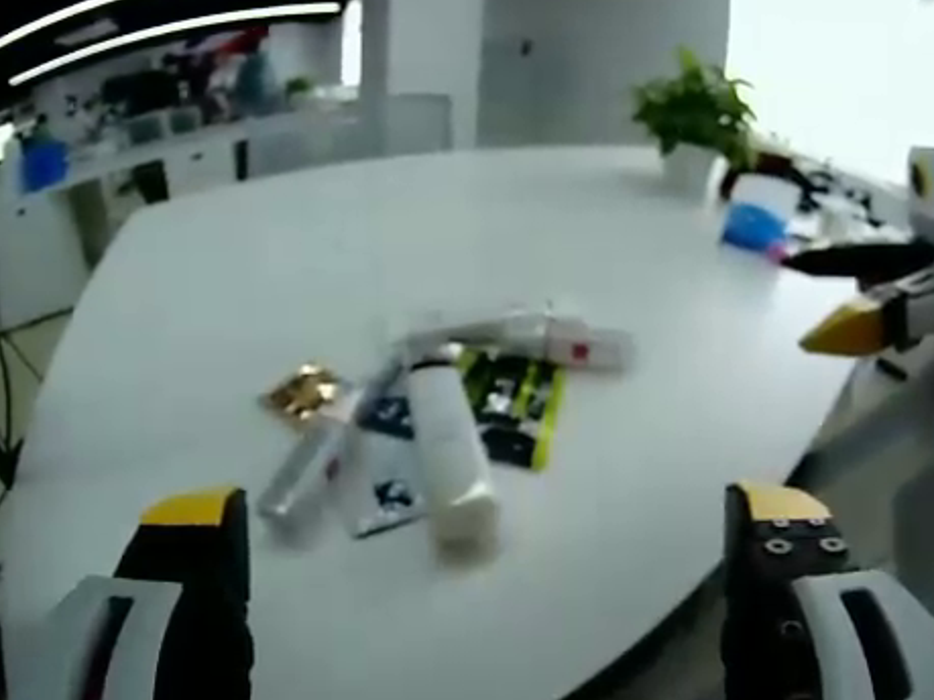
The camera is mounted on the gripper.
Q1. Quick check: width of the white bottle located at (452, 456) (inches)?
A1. Roughly 1.5 inches.

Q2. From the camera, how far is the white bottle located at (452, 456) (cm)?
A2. Roughly 24.2 centimetres.

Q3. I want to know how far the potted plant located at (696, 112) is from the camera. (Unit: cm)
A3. Roughly 88.4 centimetres.

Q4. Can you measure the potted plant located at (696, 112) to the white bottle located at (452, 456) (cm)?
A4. Roughly 102.4 centimetres.

